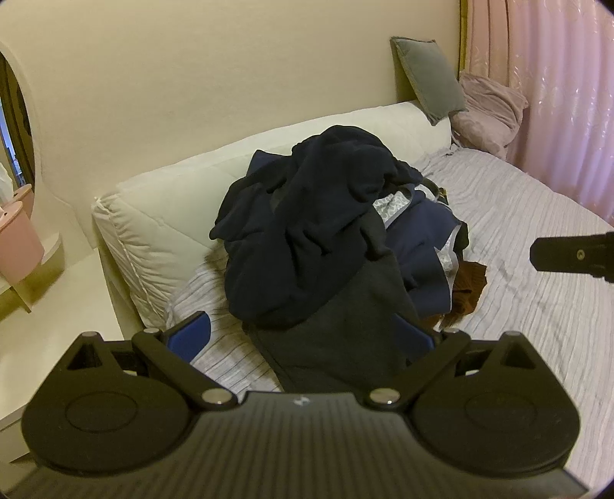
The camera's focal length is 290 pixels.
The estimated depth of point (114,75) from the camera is 0.452 m.
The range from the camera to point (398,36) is 0.994 m.
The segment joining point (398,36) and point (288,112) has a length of 0.763 m.
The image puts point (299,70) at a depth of 0.782 m.
